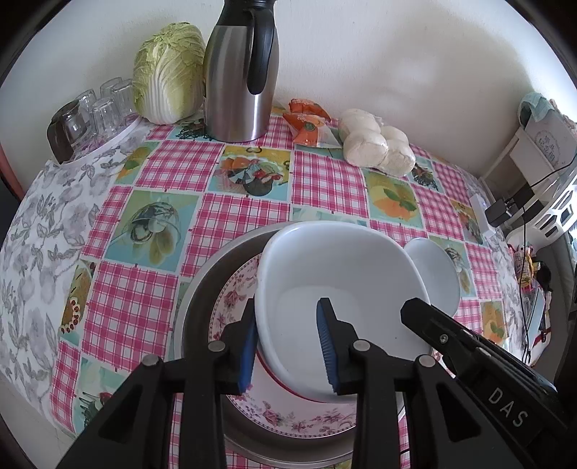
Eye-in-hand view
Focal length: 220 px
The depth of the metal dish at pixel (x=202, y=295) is 17 centimeters.
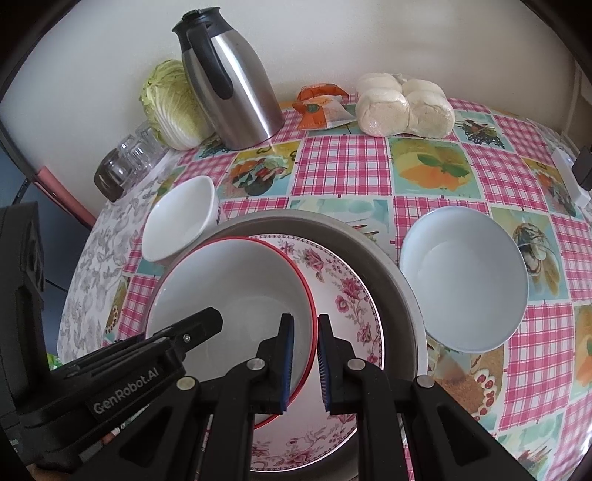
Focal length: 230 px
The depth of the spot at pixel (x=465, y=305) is 14 centimeters.
